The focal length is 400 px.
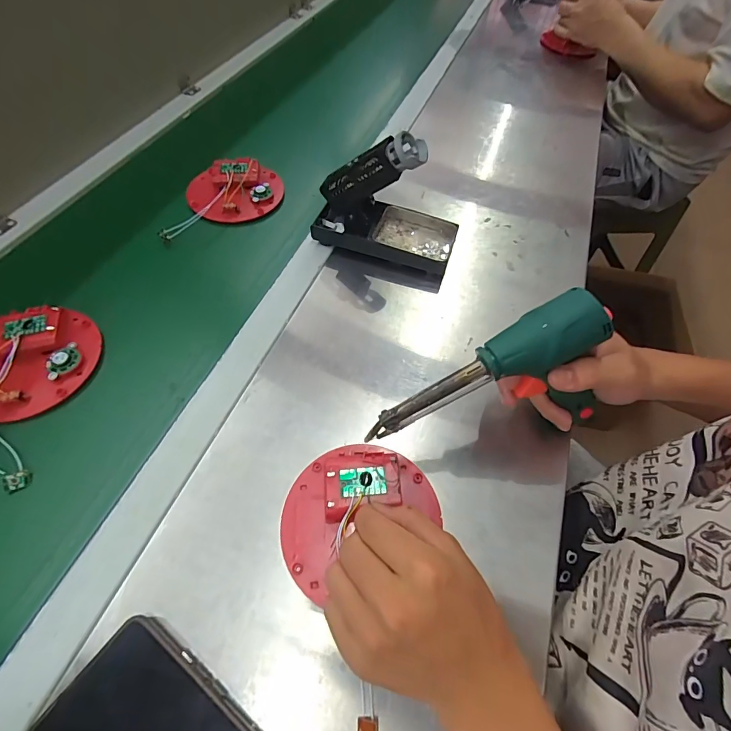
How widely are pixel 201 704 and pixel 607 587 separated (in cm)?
27.2

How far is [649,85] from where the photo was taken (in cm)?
85.7

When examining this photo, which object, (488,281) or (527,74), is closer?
(488,281)

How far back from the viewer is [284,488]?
0.34 metres

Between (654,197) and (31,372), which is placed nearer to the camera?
(31,372)

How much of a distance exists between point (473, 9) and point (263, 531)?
1.34 meters

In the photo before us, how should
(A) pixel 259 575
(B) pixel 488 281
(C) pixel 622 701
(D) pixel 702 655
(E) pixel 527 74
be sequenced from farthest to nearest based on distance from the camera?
(E) pixel 527 74, (B) pixel 488 281, (A) pixel 259 575, (C) pixel 622 701, (D) pixel 702 655

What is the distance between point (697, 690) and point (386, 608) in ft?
0.49

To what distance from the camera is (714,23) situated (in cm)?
71.0

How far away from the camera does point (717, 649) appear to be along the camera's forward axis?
0.19m

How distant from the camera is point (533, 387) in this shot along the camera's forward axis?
0.32 m

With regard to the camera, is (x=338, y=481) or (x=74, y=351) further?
(x=74, y=351)

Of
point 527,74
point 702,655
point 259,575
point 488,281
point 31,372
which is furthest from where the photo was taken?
point 527,74

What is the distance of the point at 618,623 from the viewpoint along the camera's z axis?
26.5cm

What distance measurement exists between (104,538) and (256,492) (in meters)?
0.11

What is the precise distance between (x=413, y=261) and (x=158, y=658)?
40.5 centimetres

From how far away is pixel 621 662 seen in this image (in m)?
0.25

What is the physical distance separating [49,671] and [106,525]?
0.09 meters

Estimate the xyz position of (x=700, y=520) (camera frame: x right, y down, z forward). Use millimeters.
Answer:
(200, 91, 240)

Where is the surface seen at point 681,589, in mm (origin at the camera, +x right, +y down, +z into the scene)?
(184, 130, 236)

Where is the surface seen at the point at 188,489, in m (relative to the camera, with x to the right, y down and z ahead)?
(-0.141, 0.098, 0.334)

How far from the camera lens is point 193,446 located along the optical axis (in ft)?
1.18

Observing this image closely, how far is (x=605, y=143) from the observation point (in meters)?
0.90
